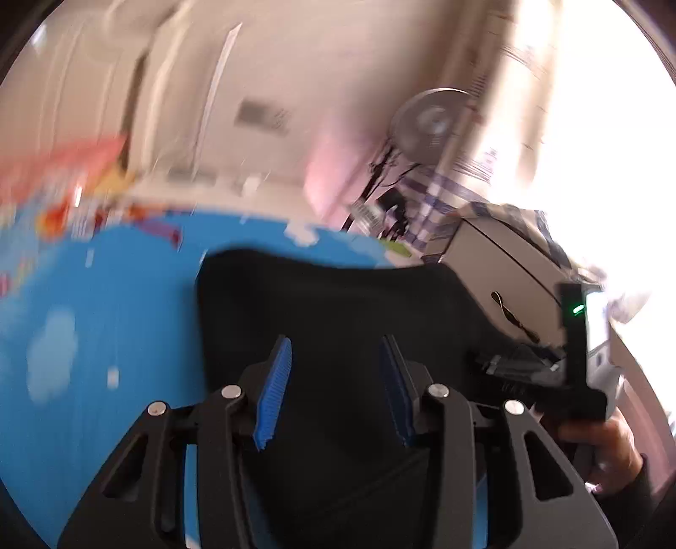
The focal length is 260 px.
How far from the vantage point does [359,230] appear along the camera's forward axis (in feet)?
2.129

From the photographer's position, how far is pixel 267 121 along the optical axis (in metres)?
0.666

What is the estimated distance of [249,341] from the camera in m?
0.183

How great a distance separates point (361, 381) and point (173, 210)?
1.317 ft

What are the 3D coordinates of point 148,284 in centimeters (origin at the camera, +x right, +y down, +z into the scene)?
(-20.4, 0.6, 22.6)

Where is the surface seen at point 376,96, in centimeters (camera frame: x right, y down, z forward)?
(12.5, -60.5, 70.6)

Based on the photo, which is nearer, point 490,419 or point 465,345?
point 490,419

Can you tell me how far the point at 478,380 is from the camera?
229 mm

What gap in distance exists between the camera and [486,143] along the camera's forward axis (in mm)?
498

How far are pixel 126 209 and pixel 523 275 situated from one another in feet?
2.234

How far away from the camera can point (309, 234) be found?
467 mm

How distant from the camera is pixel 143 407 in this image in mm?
130

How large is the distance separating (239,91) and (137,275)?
64.9 cm

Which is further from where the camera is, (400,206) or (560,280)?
(400,206)

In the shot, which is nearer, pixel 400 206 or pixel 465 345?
pixel 465 345

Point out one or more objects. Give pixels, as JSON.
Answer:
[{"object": "blue play mat", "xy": [106, 296]}]

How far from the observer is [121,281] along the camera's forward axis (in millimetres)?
211

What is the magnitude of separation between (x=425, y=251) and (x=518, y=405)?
615 millimetres
